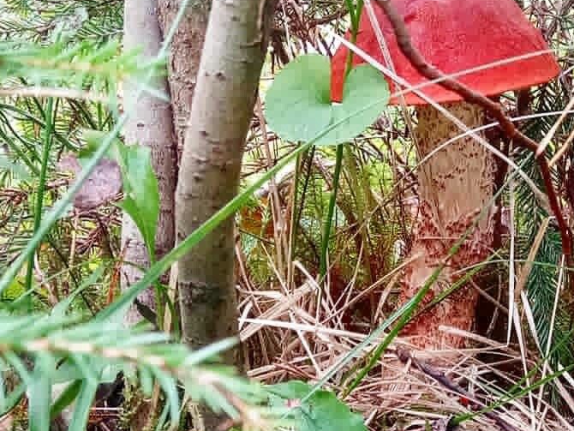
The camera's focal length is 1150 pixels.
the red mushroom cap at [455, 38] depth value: 20.5 inches
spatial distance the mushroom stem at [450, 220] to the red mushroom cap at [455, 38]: 4.1 inches
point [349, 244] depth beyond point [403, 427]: 4.8 inches
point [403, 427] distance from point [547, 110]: 7.0 inches
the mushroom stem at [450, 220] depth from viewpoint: 23.1 inches
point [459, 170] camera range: 23.1 inches
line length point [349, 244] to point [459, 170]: 2.7 inches
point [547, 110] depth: 21.8 inches
